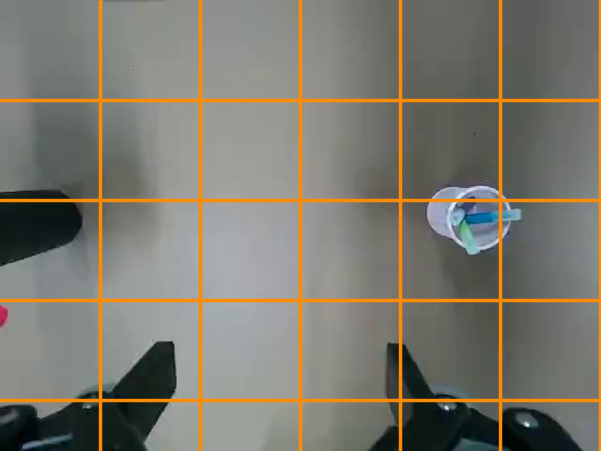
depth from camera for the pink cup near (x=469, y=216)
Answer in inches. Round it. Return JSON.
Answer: {"answer_in": 21}
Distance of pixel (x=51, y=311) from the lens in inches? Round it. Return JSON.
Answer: {"answer_in": 25}
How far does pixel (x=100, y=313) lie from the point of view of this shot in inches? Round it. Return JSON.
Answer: {"answer_in": 25}
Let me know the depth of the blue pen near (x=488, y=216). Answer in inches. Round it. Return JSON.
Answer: {"answer_in": 20}
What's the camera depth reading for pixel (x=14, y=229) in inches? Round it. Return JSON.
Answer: {"answer_in": 17}
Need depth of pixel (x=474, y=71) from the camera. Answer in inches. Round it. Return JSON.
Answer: {"answer_in": 22}
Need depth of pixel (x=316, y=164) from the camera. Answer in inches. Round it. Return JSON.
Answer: {"answer_in": 23}
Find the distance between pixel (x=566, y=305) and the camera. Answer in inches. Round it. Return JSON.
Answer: {"answer_in": 25}
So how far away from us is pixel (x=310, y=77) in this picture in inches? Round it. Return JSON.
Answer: {"answer_in": 22}
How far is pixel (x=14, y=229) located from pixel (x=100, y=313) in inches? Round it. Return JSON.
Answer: {"answer_in": 10}
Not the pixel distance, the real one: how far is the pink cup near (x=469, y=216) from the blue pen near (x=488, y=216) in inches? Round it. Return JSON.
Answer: {"answer_in": 1}
